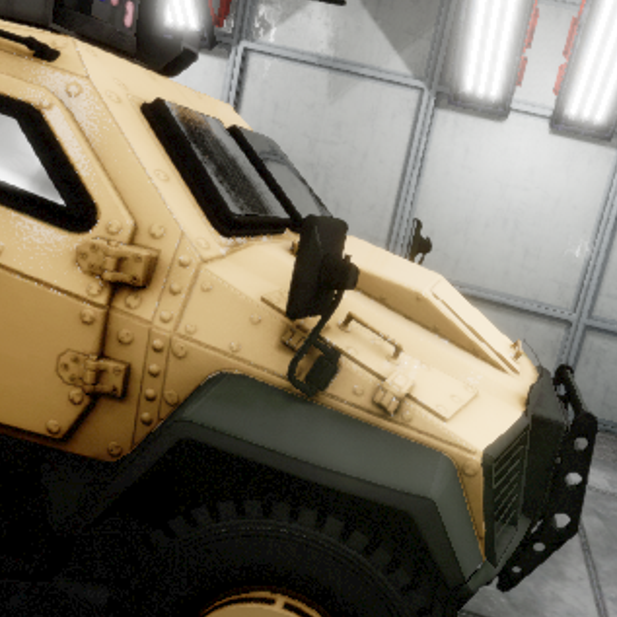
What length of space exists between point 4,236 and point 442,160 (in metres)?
4.80

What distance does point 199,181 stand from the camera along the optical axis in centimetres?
225

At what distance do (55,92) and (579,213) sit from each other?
16.4ft

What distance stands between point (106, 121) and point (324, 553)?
1.51 m

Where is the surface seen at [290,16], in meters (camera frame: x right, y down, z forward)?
(-0.11, -2.89, 6.43)

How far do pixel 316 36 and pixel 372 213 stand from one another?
182 centimetres

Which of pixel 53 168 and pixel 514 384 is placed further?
pixel 514 384

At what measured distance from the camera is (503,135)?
5.95 m

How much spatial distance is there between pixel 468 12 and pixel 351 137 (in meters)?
1.67

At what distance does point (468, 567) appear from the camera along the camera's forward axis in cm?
167

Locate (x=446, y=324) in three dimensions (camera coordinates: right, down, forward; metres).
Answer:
(0.54, 0.06, 2.33)

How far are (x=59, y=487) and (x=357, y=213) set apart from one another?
16.1 ft

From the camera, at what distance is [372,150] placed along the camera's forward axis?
6.36 meters

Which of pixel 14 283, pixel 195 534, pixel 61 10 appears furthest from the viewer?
pixel 61 10

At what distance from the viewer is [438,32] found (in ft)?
19.5

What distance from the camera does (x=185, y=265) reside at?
6.67 ft

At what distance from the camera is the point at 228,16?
663 cm

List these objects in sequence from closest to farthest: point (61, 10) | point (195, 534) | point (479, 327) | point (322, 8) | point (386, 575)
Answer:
point (386, 575), point (195, 534), point (479, 327), point (61, 10), point (322, 8)

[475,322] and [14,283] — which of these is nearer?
[14,283]

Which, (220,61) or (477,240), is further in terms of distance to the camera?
(220,61)

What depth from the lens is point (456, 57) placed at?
5527mm

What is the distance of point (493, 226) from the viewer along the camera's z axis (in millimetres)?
6090

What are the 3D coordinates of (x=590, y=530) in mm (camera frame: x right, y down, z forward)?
(1880, 1485, 3829)
